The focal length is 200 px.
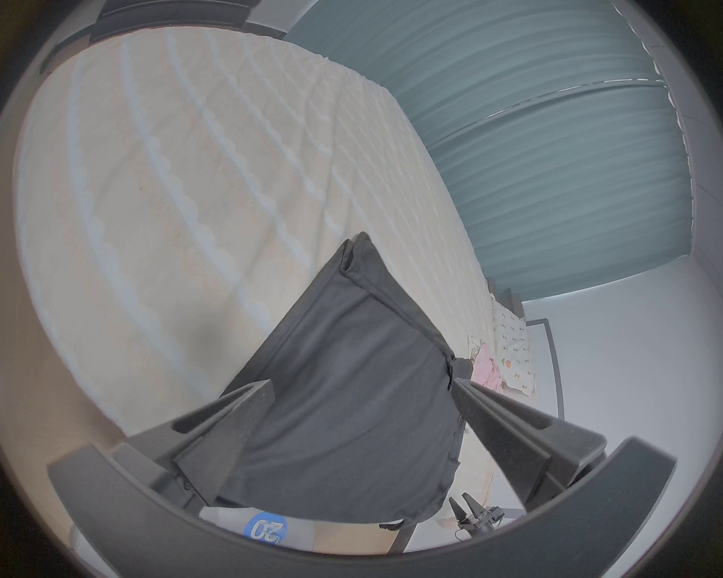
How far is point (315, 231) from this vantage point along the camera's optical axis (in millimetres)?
232

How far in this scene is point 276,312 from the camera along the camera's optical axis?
6.93 inches

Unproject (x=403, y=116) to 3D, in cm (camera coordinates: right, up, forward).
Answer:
(22.9, 93.9, 83.1)

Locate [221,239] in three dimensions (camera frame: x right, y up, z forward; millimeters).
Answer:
(-124, 44, 148)

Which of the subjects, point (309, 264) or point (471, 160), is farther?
point (471, 160)

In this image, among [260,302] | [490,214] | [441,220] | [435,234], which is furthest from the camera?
[490,214]

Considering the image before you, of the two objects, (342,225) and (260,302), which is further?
(342,225)

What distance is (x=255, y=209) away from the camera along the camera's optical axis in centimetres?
17.7

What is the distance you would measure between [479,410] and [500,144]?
1.666 metres

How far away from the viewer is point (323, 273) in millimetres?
226

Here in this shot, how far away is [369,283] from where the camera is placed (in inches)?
10.88

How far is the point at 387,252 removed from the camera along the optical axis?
0.347 metres

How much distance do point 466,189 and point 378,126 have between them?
1126 millimetres

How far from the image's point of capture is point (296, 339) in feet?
0.601

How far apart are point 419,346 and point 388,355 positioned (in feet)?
0.343

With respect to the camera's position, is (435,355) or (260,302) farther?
(435,355)

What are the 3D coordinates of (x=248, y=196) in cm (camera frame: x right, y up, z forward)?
(-11.6, 9.5, 17.3)

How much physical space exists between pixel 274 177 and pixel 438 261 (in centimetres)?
49.5

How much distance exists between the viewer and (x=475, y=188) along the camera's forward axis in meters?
1.259

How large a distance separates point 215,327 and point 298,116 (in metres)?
0.337

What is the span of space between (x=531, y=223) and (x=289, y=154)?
1775 mm

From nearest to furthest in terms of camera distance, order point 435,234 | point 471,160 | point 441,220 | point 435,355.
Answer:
point 435,355
point 435,234
point 441,220
point 471,160

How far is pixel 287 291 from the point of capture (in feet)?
0.620
